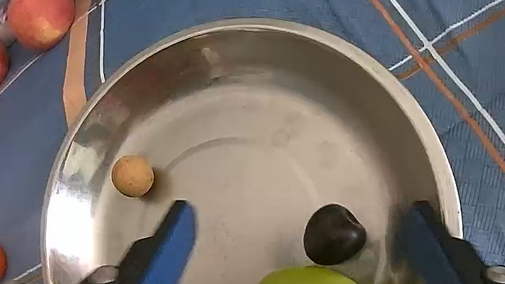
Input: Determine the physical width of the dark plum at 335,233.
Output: 1.1 inches
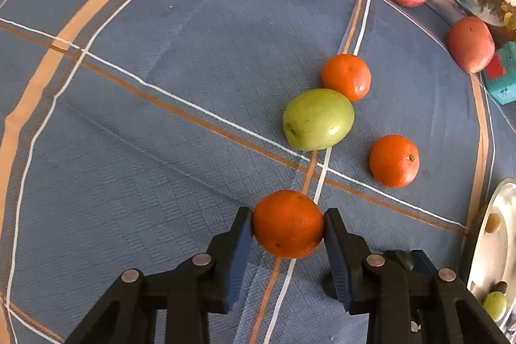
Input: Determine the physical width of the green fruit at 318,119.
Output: 1.8 inches
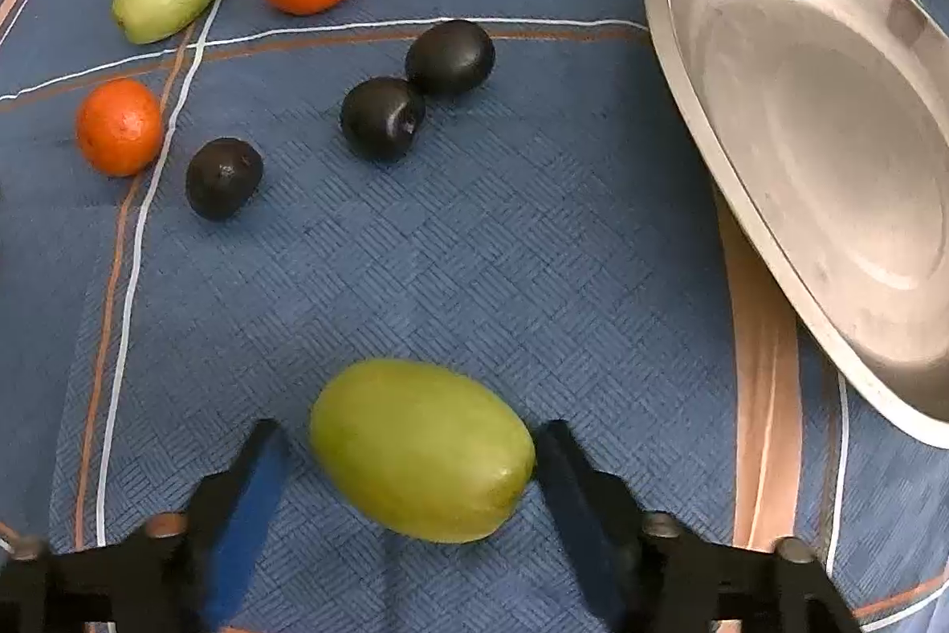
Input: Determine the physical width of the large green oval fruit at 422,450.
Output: 2.0 inches
